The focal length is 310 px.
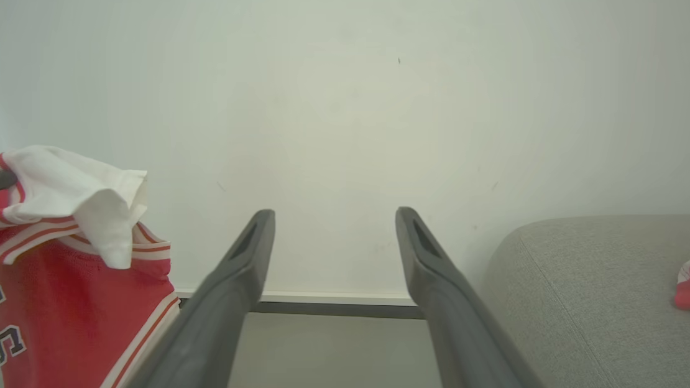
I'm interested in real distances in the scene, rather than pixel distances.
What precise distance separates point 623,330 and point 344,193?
465 millimetres

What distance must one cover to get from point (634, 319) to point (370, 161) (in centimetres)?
43.6

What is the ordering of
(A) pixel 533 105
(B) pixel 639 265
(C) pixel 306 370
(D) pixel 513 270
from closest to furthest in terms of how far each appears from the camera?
(B) pixel 639 265, (D) pixel 513 270, (A) pixel 533 105, (C) pixel 306 370

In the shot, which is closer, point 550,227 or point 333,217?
point 550,227

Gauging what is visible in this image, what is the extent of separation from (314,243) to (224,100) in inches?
13.62

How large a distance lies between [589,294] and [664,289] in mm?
66

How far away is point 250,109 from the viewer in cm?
59.7

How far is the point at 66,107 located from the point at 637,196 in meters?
1.164

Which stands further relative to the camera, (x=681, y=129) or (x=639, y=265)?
(x=681, y=129)

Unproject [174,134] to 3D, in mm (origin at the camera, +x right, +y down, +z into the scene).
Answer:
(-353, -123, 640)

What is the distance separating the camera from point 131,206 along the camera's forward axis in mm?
231

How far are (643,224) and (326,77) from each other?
53.2cm

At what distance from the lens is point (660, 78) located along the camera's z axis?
0.470m

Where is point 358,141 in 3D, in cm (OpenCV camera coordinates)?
(2.6, -10.0, 58.7)

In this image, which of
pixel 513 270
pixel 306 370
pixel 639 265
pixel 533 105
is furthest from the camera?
pixel 306 370

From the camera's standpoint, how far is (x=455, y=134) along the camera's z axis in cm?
55.5

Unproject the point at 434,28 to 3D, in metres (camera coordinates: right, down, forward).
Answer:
(0.145, -0.267, 0.502)

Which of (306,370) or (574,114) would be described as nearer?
(574,114)

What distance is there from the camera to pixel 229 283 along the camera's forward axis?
8.0 cm

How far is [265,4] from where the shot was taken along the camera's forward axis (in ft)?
1.727

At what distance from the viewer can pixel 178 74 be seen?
59.3cm

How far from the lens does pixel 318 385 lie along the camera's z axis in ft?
1.944

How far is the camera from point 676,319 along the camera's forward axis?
25.9 centimetres
